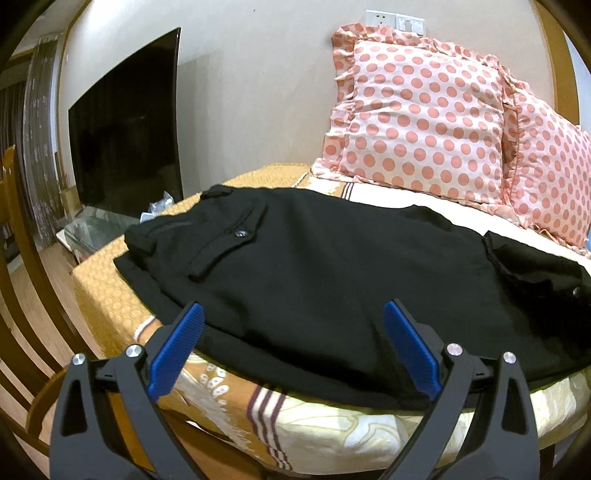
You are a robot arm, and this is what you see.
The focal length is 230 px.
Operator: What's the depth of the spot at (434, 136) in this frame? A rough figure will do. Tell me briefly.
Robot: About 39 cm.
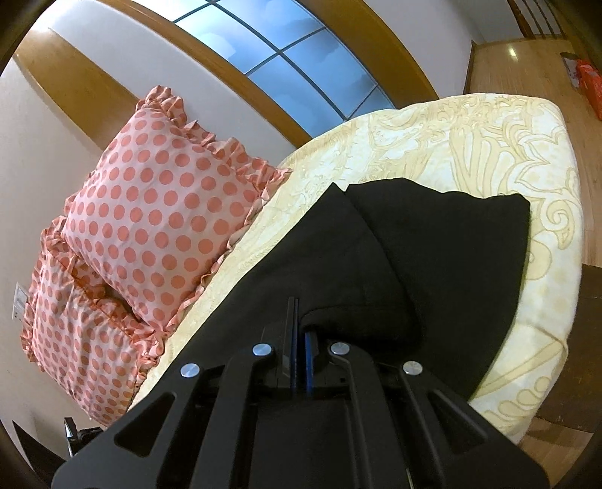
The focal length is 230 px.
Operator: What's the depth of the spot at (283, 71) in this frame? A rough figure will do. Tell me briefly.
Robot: About 90 cm.
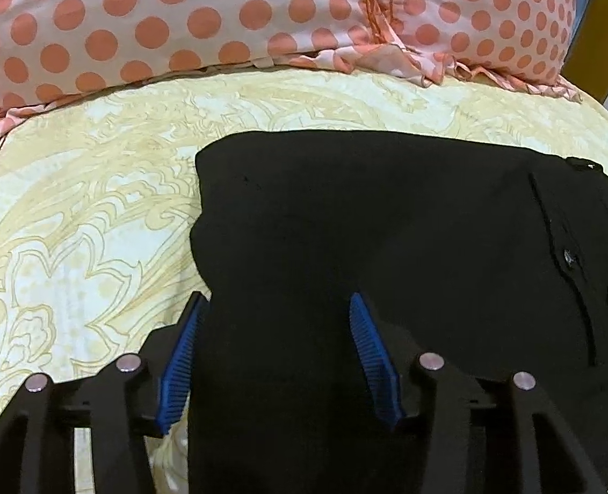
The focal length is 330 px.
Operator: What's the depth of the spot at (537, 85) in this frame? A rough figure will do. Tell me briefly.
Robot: About 38 cm.
